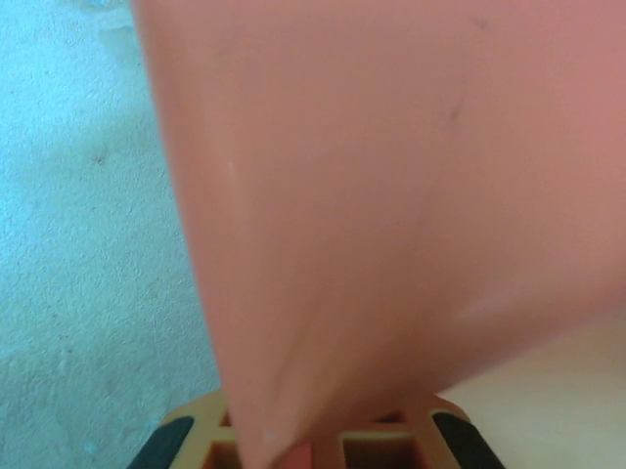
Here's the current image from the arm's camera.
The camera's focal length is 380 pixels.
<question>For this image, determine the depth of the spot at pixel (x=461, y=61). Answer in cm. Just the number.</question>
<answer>12.9</answer>
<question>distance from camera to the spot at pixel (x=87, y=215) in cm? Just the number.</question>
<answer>11.3</answer>
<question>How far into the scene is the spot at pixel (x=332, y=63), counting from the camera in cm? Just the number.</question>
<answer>12.4</answer>
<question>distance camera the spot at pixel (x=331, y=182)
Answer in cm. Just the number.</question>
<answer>10.5</answer>
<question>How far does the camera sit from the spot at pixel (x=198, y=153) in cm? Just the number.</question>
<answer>11.4</answer>
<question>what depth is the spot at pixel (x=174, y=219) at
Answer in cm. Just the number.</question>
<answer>11.3</answer>
